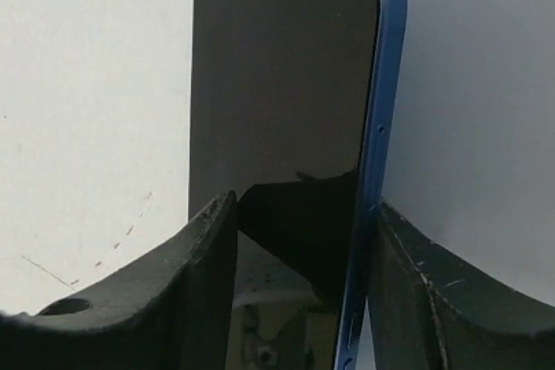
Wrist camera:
Query: How far is the blue phone from where the fingertips are? Answer in cm. Answer in JSON.
Result: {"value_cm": 5}
